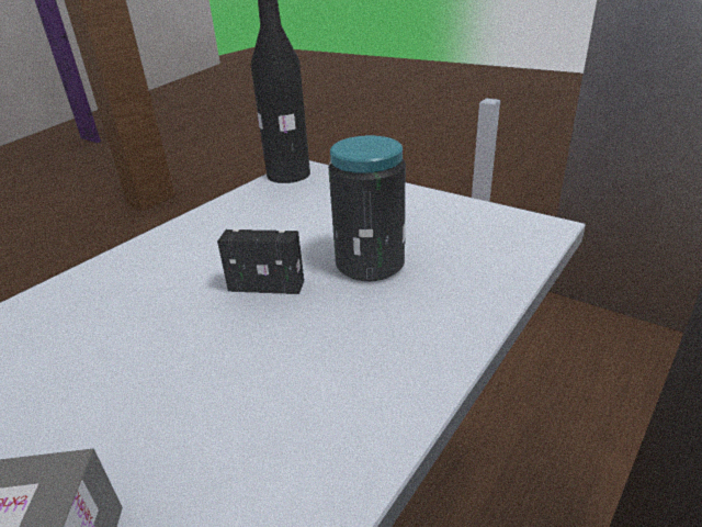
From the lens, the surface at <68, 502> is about 30 centimeters away.
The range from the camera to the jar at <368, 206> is 54 centimeters.
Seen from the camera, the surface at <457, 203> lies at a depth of 76 centimeters.
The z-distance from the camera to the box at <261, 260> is 56 centimeters.
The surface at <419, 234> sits 69 centimeters from the camera.
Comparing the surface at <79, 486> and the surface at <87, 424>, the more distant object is the surface at <87, 424>.
